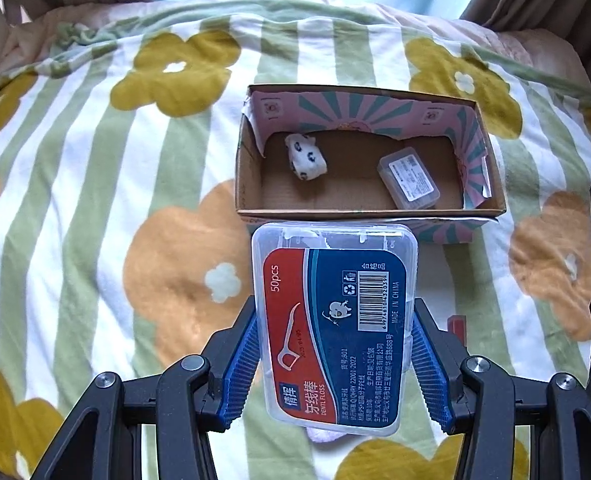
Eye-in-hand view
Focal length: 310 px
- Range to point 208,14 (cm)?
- The camera is 59.9 cm from point 208,14.
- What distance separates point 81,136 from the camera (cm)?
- Approximately 47.5 cm.
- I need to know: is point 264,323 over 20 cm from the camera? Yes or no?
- no
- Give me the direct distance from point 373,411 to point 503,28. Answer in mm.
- It comes to 1110 mm.
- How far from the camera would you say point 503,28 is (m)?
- Its depth is about 0.663 m.
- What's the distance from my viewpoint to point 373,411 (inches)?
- Close to 4.2 in.
